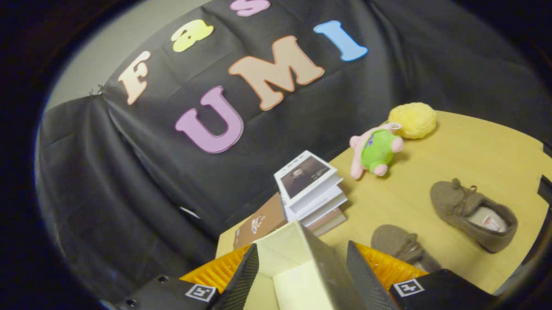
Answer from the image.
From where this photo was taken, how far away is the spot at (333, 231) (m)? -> Approximately 0.405m.
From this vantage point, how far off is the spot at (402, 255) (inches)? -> About 7.1in.
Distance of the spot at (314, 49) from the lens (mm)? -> Close to 733mm.
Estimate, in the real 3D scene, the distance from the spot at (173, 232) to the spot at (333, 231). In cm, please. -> I get 95.8cm.
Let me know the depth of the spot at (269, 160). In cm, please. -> Close to 90.5cm.
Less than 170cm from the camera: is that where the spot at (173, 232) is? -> Yes.
